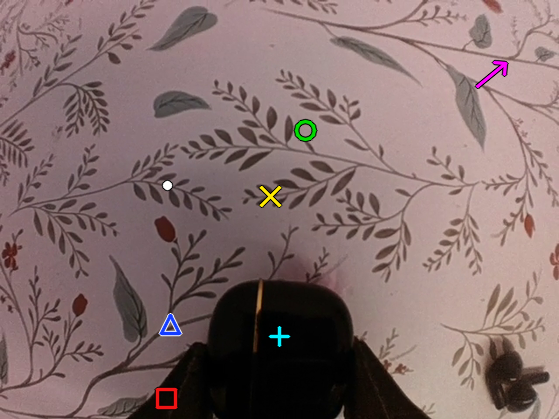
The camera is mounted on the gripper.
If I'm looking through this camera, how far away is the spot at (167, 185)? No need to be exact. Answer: approx. 0.10 m
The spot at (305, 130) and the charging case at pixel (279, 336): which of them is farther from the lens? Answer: the spot at (305, 130)
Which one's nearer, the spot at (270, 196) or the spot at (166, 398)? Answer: the spot at (166, 398)
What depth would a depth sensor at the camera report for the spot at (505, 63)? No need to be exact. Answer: approx. 0.11 m
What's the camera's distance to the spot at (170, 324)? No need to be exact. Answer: approx. 0.10 m
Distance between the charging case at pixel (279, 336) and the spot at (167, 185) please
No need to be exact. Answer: approx. 0.06 m
